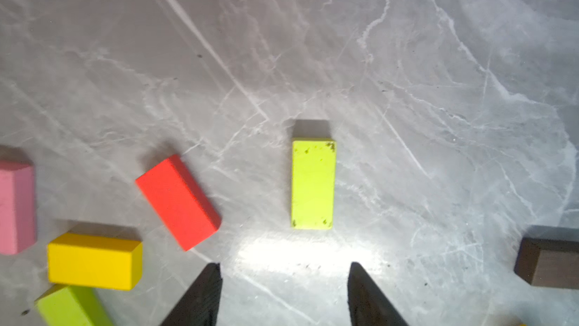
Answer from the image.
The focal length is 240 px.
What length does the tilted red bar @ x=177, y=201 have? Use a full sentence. Judging from the image, the tilted red bar @ x=177, y=201 is about 6.1 cm long.
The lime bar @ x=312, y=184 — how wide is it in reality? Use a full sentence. To fit around the lime bar @ x=312, y=184, the fingers should spread 3.0 cm.
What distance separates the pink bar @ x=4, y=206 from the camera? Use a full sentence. From the viewpoint of this photo, the pink bar @ x=4, y=206 is 16.7 cm away.
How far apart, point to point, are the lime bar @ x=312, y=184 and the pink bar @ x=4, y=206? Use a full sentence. The segment joining the lime bar @ x=312, y=184 and the pink bar @ x=4, y=206 has a length of 21.8 cm.
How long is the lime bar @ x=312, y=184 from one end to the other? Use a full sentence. Measured end to end, the lime bar @ x=312, y=184 is approximately 6.0 cm.
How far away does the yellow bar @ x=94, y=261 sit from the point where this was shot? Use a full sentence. Seen from the camera, the yellow bar @ x=94, y=261 lies at a depth of 17.4 cm.
